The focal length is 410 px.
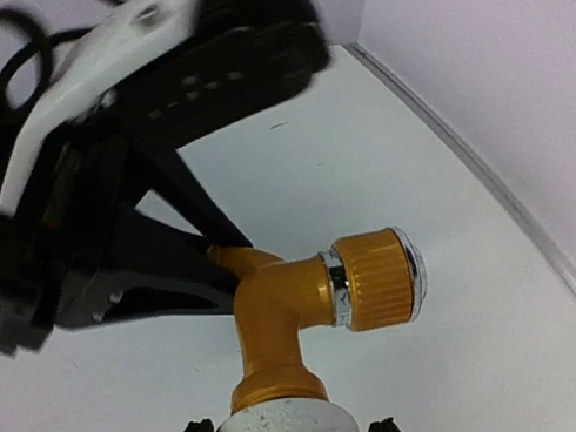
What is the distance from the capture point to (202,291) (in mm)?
151

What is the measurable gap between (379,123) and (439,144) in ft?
0.265

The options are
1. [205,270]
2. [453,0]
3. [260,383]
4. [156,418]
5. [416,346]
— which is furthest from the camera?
[453,0]

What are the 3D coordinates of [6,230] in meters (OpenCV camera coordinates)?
(-0.089, 0.003, 0.107)

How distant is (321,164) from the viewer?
0.461m

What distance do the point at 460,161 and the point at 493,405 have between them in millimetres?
285

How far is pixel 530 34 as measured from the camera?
0.358 metres

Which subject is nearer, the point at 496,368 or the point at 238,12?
the point at 238,12

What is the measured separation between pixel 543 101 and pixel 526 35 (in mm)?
77

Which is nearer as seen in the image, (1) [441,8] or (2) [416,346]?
(2) [416,346]

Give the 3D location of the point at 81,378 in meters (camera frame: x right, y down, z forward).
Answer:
(-0.193, 0.149, 0.322)

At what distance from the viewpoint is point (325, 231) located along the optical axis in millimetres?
406

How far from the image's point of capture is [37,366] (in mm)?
329

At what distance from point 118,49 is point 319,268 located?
0.327ft

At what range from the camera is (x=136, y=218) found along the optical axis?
0.135 meters

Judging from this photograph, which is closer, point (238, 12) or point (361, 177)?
point (238, 12)

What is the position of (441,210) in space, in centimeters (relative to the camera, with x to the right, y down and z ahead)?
(16.4, -0.7, 41.4)

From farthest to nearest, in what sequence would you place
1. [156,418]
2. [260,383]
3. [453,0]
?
[453,0], [156,418], [260,383]

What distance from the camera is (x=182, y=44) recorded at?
0.075 m

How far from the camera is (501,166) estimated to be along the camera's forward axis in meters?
0.459

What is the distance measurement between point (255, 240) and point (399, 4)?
15.79 inches

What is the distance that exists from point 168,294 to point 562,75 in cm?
42.8

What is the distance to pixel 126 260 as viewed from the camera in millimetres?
122
